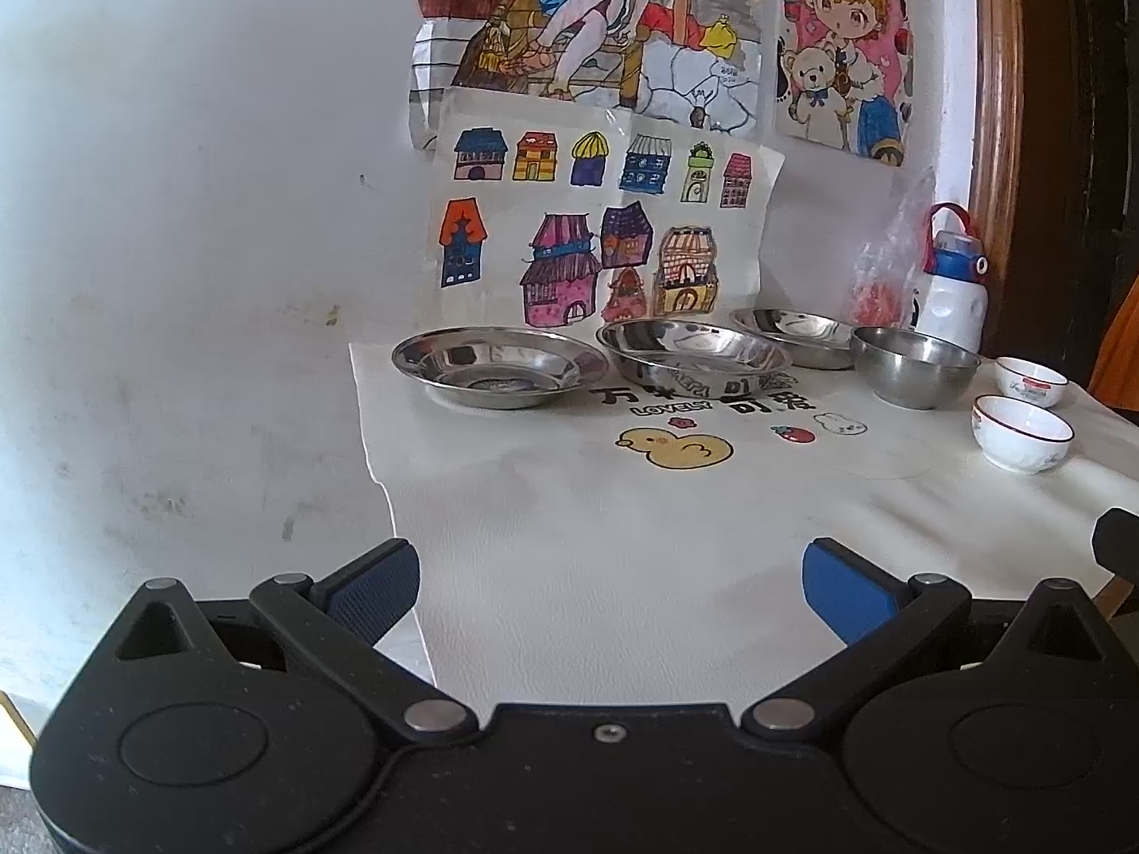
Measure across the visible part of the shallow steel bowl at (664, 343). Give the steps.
Physical span ≈ 14.3 cm
Opposite edges: (602, 346), (781, 372)
Apparent span = sqrt((781 - 602)^2 + (372 - 346)^2) = 181 px
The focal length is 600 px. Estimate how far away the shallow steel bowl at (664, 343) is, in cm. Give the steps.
Depth = focal length * physical span / apparent span = 600 * 14.3 / 181 = 47.4 cm
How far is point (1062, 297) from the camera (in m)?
0.780
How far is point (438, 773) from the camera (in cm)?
5.0
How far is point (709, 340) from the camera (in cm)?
53.8
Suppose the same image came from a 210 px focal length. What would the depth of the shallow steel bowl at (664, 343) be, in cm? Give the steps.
Depth = focal length * physical span / apparent span = 210 * 14.3 / 181 = 16.6 cm
